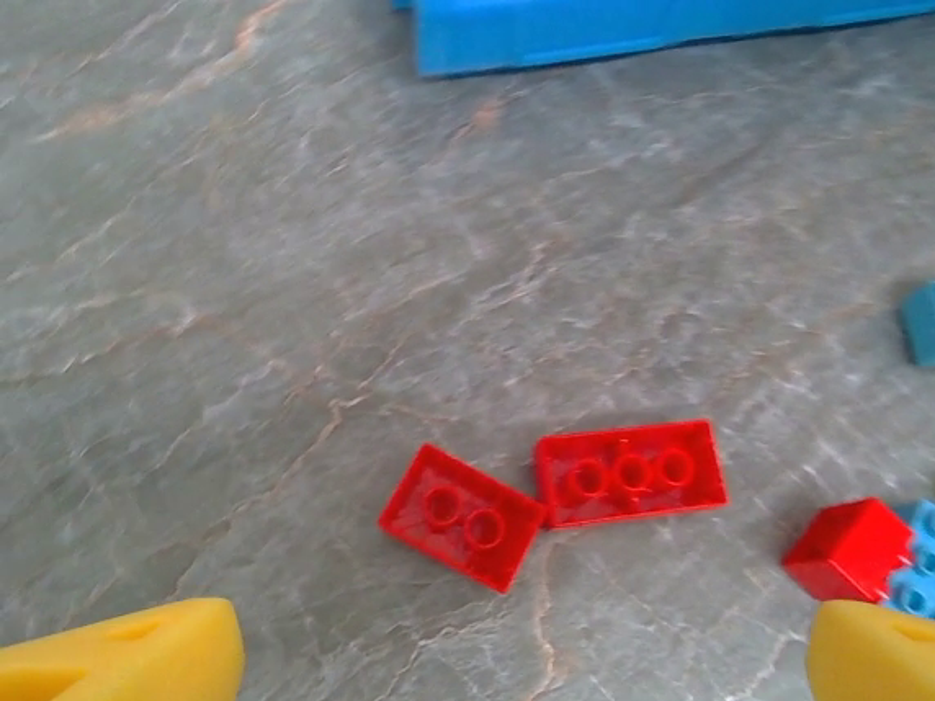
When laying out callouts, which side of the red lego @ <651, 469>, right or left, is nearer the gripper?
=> left
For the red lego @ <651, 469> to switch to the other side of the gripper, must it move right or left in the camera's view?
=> left
